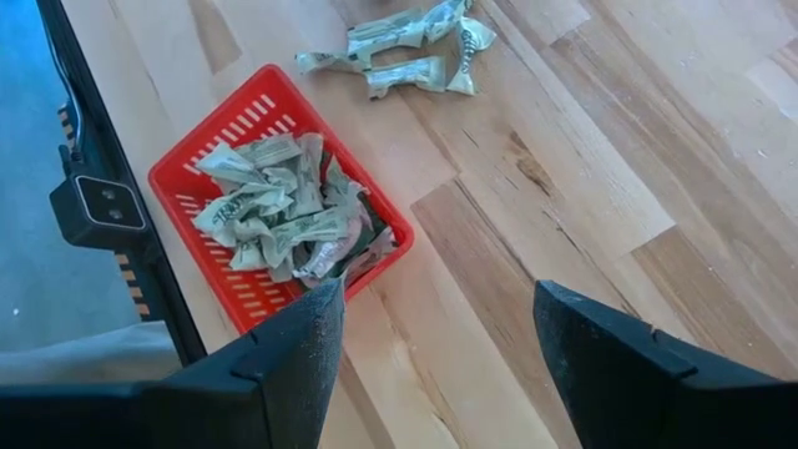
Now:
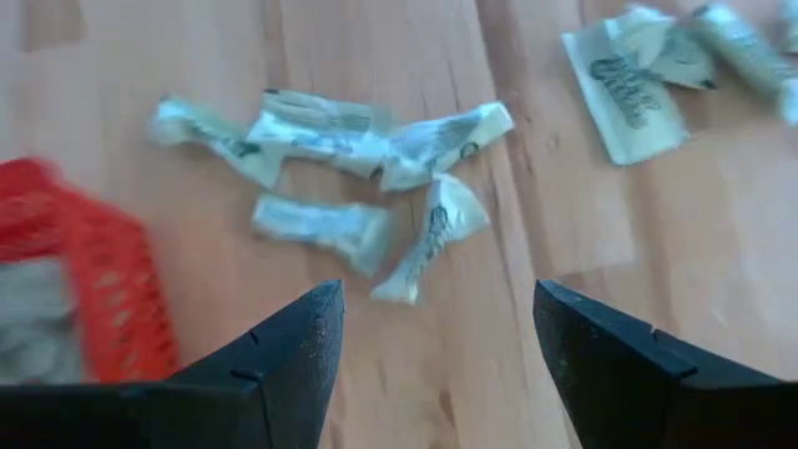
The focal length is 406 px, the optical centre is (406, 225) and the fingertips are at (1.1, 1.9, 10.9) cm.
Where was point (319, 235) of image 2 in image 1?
[405, 76]
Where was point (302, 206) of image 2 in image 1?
[390, 69]
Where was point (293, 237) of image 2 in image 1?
[391, 83]
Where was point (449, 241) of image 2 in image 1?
[477, 51]
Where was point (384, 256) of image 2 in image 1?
[445, 76]
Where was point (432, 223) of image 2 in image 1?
[464, 41]
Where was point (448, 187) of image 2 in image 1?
[465, 22]
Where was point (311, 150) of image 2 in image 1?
[384, 41]
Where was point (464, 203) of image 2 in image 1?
[478, 29]
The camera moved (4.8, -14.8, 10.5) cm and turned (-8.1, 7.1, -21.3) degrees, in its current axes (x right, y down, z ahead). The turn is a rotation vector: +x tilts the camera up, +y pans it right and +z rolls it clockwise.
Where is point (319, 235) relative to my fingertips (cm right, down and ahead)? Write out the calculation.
Same point in image 1: (405, 76)
Lens distortion: small
Corrected for the turn = (405, 76) rotated by (8.1, -7.1, 21.3) degrees = (423, 9)
Disparity in y = 9 − 235 = -226 px
Pixels from centre = 9 − 225 = -216 px
Depth = (focal length × move down − pixels from centre × move ahead) ÷ disparity = (406 × (-14.8) − (-216) × 10.5) ÷ (-226) = (-6008.8 − (-2268)) ÷ (-226) = -3740.8 ÷ (-226) = 16.6 cm
Right of the camera = (x − centre x) × depth ÷ focal length = (319 − 406) × 16.6 ÷ 406 = -3.6 cm
Down from the camera = (y − centre y) × depth ÷ focal length = (235 − 225) × 16.6 ÷ 406 = 0.4 cm
Offset = (right, down, depth) − fingertips = (-3.6, 0.4, 16.6) − (1.1, 1.9, 10.9) = (-4.7, -1.5, 5.7) cm
Between the fingers? no
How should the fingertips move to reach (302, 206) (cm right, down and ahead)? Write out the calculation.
Same point in image 1: (390, 69)
Lens distortion: small
Corrected for the turn = (390, 69) rotated by (8.1, -7.1, 21.3) degrees = (411, -5)
Disparity in y = -5 − 206 = -211 px
Pixels from centre = -5 − 225 = -230 px
Depth = (focal length × move down − pixels from centre × move ahead) ÷ disparity = (406 × (-14.8) − (-230) × 10.5) ÷ (-211) = (-6008.8 − (-2415)) ÷ (-211) = -3593.8 ÷ (-211) = 17.0 cm
Right of the camera = (x − centre x) × depth ÷ focal length = (302 − 406) × 17.0 ÷ 406 = -4.4 cm
Down from the camera = (y − centre y) × depth ÷ focal length = (206 − 225) × 17.0 ÷ 406 = -0.8 cm
Offset = (right, down, depth) − fingertips = (-4.4, -0.8, 17.0) − (1.1, 1.9, 10.9) = (-5.5, -2.7, 6.1) cm
Between the fingers? no
